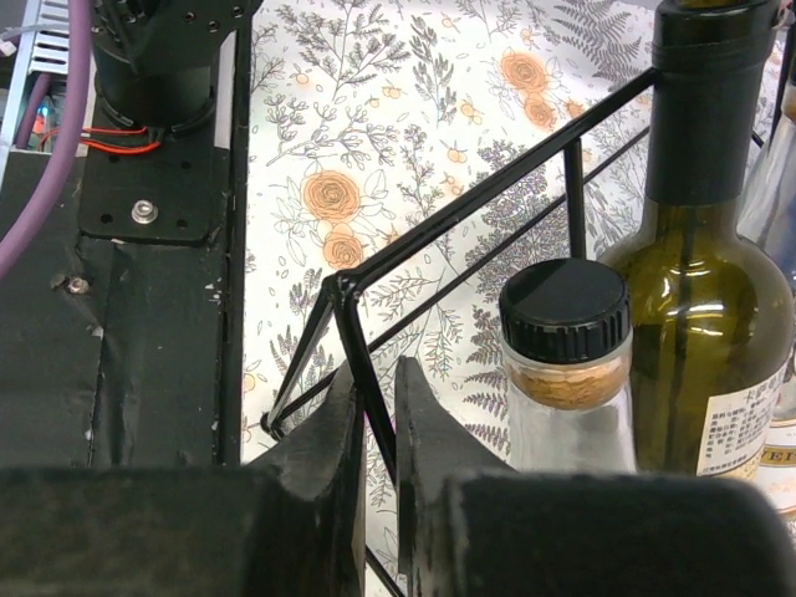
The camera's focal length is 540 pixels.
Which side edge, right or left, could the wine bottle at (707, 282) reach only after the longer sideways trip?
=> left
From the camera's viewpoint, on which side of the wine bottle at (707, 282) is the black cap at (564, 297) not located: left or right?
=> right
